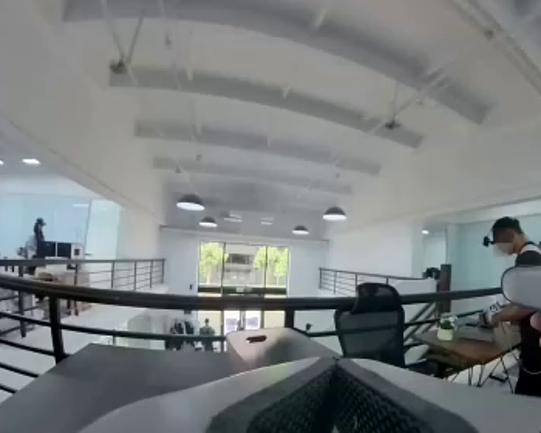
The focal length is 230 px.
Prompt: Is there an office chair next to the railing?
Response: Yes, there is a dark office chair by the railing.

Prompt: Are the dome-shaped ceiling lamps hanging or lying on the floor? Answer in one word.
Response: Hanging

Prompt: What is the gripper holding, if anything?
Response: Nothing that can be seen

Prompt: how far away is the point at (374, 88) from the camera in this shot
Report lengths in feet.
Response: 10 feet

Prompt: The point at (282, 285) from the point at (320, 88), distance? Report lengths in feet.
Response: 18 feet

Prompt: How far is the spot at (271, 344) from where the picture was taken? Report lengths in feet.
Response: 2 feet

